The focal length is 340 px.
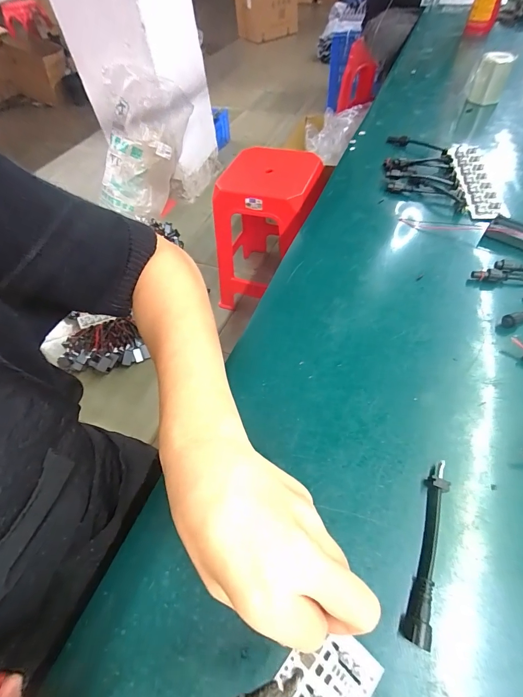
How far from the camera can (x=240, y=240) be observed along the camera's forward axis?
4.617 ft

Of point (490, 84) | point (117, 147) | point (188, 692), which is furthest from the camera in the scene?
point (117, 147)

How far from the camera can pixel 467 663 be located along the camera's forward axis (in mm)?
192

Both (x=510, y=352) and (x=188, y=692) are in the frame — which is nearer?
(x=188, y=692)

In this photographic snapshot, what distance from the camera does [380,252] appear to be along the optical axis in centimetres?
37.8

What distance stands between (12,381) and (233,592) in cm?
17.5

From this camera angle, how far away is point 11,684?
17.6 centimetres

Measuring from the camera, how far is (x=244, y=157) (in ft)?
3.332

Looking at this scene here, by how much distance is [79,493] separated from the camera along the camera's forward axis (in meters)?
0.305

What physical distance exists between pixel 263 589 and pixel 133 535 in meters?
0.134

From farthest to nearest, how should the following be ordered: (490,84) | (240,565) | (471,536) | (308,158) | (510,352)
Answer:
(308,158) → (490,84) → (510,352) → (471,536) → (240,565)

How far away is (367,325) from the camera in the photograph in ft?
1.083

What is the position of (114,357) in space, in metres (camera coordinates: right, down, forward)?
(-0.493, 0.027, 1.122)

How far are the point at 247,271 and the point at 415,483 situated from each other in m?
1.283

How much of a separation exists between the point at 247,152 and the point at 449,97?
1.889ft

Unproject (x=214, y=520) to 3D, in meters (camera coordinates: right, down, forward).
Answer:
(-0.022, 0.082, 0.162)

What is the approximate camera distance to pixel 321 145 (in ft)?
3.960

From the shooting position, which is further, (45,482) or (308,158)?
(308,158)

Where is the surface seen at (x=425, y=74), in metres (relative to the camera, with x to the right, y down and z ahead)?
(0.344, -0.576, 0.695)

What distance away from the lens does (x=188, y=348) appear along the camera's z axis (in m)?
0.233

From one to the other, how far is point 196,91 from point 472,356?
1.991 metres

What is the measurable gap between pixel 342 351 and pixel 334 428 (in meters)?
0.075

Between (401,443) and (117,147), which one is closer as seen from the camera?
(401,443)
